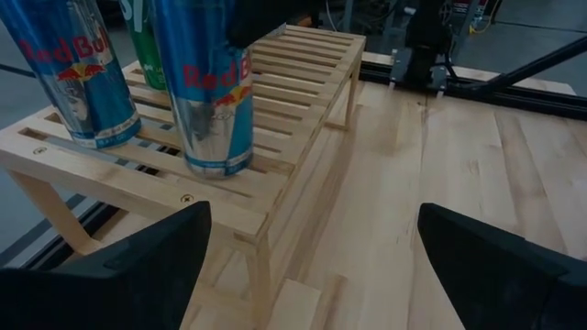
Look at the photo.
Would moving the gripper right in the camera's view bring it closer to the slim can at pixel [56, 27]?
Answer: no
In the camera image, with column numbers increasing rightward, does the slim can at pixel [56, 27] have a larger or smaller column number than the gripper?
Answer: smaller
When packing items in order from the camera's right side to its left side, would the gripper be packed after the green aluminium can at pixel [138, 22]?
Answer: no
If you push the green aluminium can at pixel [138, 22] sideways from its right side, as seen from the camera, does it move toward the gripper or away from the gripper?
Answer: away from the gripper
